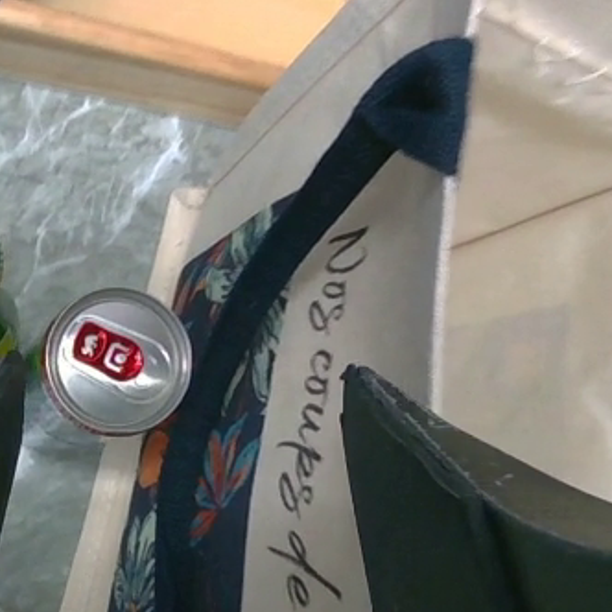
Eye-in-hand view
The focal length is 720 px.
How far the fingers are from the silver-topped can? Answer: From the fingertips, the distance to the silver-topped can comes to 0.102 metres.
